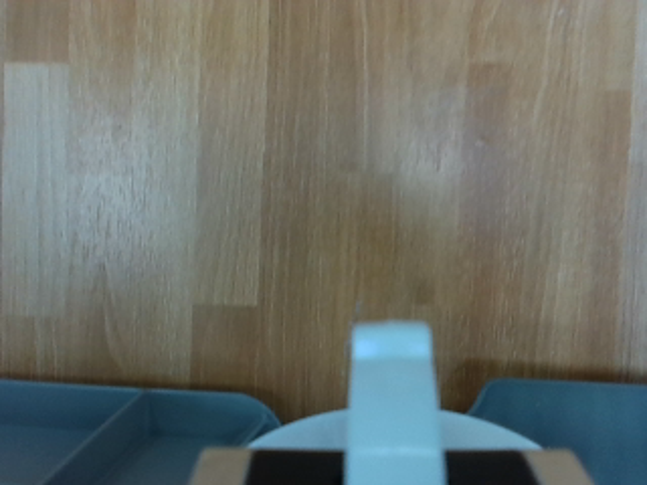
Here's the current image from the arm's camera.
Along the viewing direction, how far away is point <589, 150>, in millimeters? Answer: 250 millimeters
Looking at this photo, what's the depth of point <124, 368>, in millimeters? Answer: 261 millimeters
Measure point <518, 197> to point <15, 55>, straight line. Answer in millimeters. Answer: 214 millimeters
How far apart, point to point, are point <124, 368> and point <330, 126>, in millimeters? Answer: 133 millimeters
